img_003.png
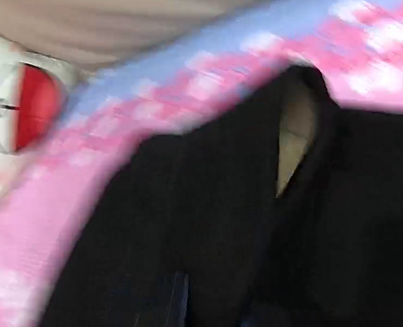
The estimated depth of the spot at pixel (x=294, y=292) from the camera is 13.4 cm.
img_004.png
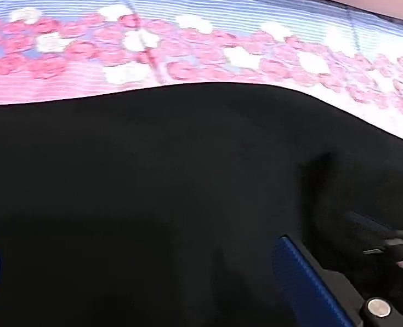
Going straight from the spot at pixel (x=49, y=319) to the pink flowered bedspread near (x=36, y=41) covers 26.4 cm.
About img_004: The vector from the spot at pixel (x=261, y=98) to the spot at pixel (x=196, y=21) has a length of 17.1 cm.
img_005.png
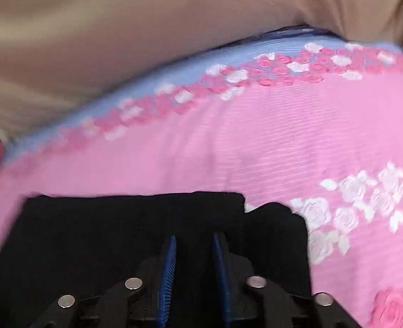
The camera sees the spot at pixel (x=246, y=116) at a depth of 25.5 cm.
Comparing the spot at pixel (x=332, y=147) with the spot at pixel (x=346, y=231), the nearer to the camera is the spot at pixel (x=346, y=231).
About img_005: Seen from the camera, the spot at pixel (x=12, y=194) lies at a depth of 35.2 cm.
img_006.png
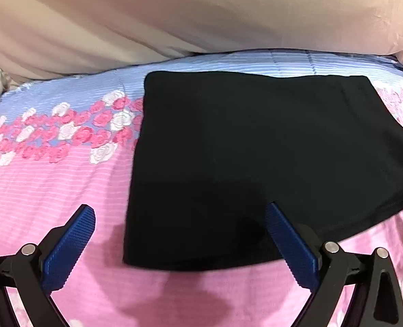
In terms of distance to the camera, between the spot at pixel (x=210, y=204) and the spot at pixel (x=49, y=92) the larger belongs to the spot at pixel (x=49, y=92).
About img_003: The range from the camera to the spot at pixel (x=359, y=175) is 15.3 cm.
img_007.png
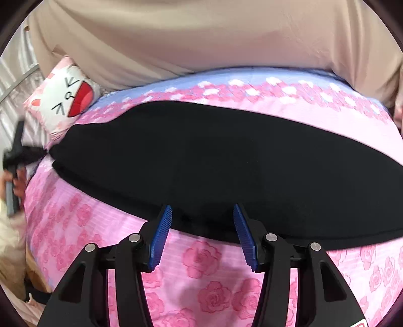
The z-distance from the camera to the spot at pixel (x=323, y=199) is 13.2 cm.
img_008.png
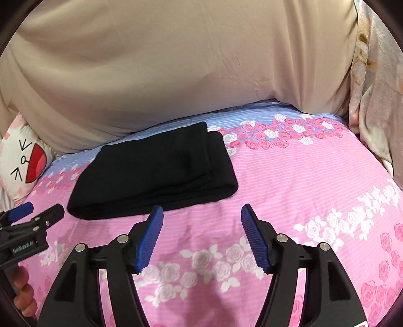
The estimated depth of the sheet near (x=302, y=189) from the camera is 20.5 cm.
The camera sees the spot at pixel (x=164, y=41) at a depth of 23.1 cm.
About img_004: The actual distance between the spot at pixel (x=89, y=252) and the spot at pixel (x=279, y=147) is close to 14.4 cm.
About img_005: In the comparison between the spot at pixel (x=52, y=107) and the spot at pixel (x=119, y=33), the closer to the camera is the spot at pixel (x=119, y=33).
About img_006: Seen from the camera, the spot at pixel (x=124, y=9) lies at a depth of 21.3 cm.
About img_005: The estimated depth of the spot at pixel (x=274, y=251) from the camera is 11.9 cm.
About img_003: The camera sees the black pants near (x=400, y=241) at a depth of 12.3 cm.
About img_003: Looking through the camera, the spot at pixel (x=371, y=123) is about 16.7 cm away.
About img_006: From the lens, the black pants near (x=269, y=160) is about 19.2 cm away.
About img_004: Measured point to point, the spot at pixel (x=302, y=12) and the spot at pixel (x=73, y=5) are 30.2 cm apart.
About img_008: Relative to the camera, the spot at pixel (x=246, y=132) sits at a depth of 34.8 cm.
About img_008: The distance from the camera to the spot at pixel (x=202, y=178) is 22.2 cm.
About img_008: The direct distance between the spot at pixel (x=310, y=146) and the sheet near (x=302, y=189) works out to 13.3 cm.
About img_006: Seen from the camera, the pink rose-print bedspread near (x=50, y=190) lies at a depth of 19.6 cm.
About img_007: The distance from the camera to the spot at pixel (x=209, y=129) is 23.1 cm.
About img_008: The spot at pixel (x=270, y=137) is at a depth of 32.1 cm.
